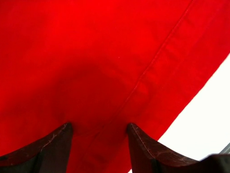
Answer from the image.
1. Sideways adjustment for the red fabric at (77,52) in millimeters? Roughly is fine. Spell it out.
Fifteen millimetres left
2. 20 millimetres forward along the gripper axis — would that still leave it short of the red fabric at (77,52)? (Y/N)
Y
